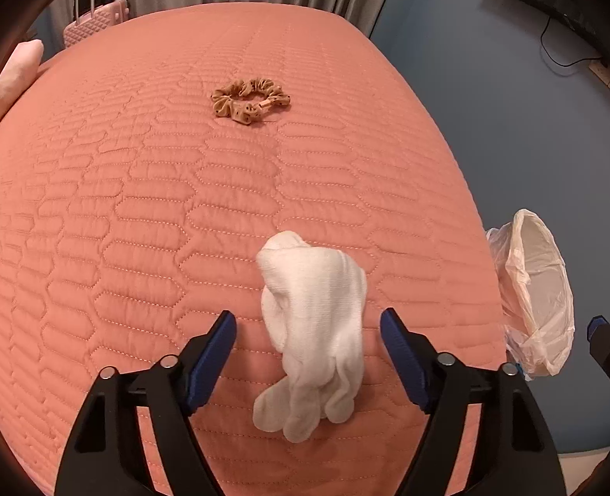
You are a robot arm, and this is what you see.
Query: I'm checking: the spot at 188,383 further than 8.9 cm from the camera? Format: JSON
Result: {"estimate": false}
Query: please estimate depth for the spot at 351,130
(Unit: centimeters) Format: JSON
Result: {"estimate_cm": 22.3}
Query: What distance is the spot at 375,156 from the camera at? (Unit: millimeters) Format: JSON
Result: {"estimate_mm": 213}
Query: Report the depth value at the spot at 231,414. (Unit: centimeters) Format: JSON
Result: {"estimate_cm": 10.5}
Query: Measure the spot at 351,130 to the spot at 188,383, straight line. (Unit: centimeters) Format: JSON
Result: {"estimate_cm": 24.4}
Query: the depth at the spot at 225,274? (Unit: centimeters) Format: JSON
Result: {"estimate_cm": 13.9}
